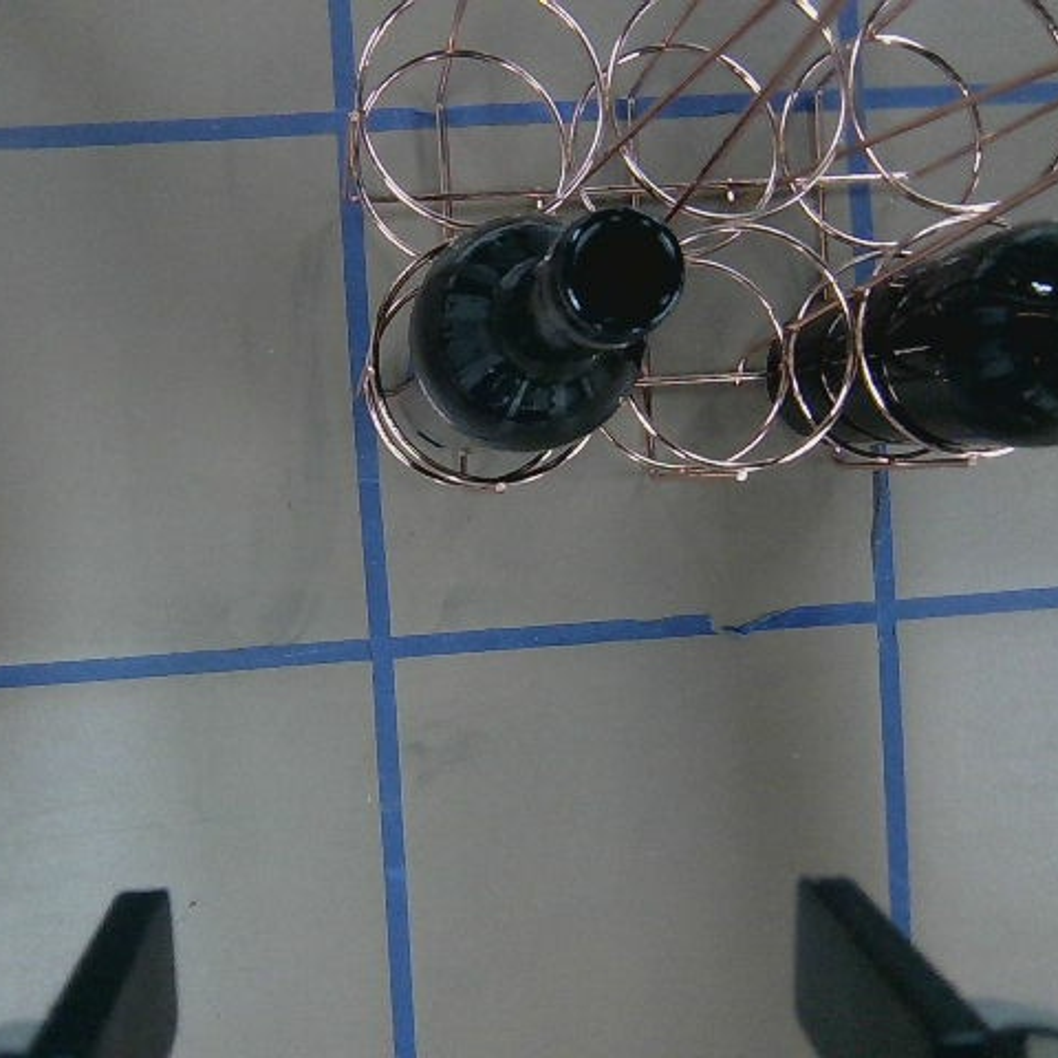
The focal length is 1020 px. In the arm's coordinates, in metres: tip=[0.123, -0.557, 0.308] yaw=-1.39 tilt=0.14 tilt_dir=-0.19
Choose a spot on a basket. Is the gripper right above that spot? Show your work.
Basket: at (730, 131)
Spot straight below the gripper: (397, 682)
Error right in the picture ~ 0.157 m
Error up in the picture ~ 0.252 m
Picture right, in the arm's axes = (cos(yaw), sin(yaw)) = (cos(-1.39), sin(-1.39)) = (0.180, -0.984)
Picture up, in the arm's axes = (-sin(yaw), cos(yaw)) = (0.984, 0.180)
Move = error right * picture right + error up * picture up = 0.157 * (0.180, -0.984) + 0.252 * (0.984, 0.180) = (0.276, -0.109) m
Goal = tip + move = (0.123, -0.557) + (0.276, -0.109) = (0.399, -0.666) m
Distance to move = sqrt(0.276**2 + (-0.109)**2) = 0.297 m
Lined up (within 0.02 m)? 0.297 >= 0.02, so no
